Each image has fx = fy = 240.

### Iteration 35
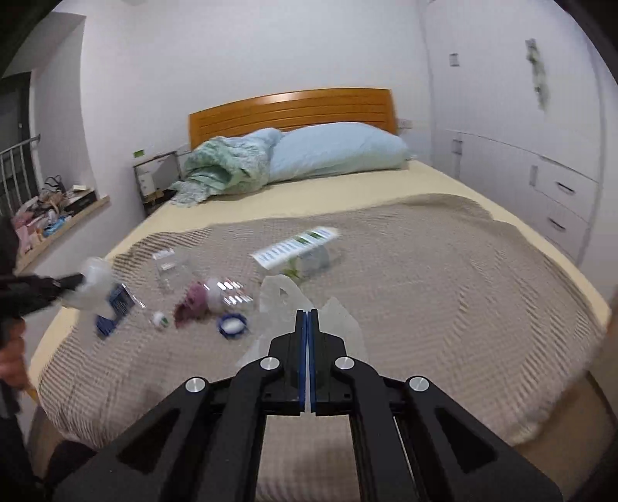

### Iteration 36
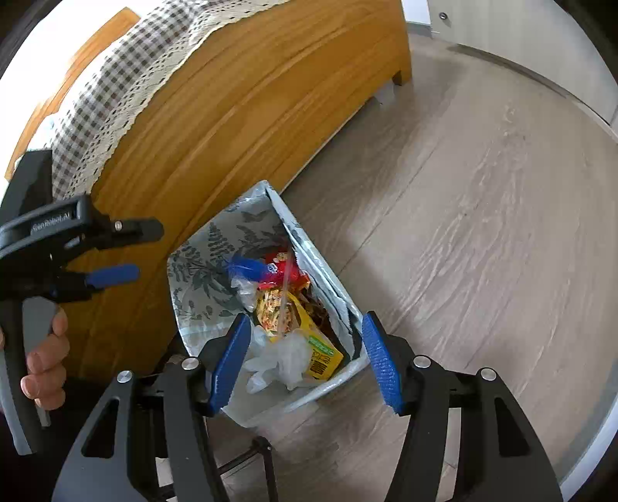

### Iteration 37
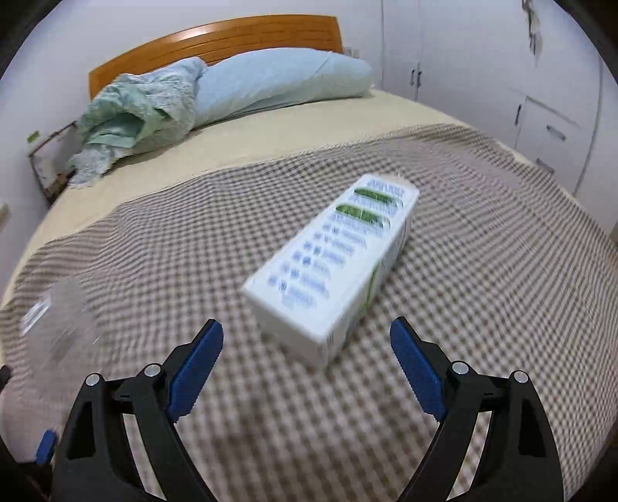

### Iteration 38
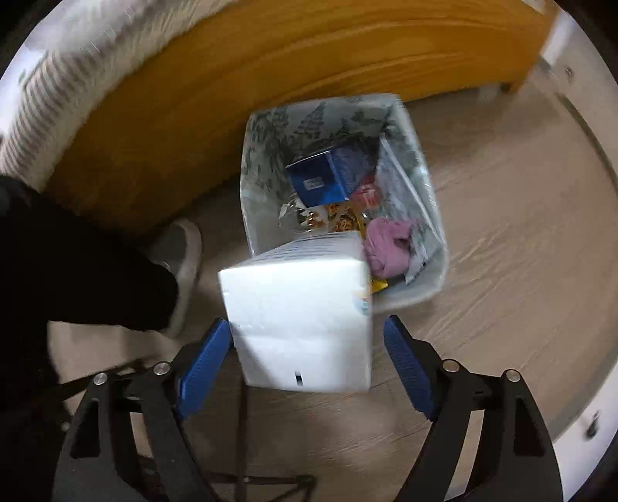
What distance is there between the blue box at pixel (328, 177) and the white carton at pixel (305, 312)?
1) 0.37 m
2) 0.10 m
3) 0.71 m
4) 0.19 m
4
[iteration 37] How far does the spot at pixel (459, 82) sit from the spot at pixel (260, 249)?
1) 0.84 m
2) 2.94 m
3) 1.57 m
3
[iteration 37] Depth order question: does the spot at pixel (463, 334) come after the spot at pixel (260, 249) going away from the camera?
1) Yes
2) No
2
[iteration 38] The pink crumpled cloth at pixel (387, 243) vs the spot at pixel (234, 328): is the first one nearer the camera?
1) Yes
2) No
2
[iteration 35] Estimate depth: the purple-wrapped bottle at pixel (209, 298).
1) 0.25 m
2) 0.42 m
2
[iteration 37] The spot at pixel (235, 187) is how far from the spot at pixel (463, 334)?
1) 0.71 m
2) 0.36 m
2
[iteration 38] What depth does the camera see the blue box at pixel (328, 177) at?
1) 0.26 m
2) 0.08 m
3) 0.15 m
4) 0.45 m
1
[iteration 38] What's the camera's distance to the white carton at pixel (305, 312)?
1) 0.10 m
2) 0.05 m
1
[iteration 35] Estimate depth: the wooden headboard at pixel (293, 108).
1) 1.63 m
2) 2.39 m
1
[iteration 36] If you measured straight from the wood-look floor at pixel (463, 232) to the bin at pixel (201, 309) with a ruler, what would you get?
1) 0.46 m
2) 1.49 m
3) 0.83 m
1
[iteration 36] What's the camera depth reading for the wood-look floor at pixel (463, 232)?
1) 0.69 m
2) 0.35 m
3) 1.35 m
2
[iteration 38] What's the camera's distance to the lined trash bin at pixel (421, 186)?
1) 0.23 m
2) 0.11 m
1
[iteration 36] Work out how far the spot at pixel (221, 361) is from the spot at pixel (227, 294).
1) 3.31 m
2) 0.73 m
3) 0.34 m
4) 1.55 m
3
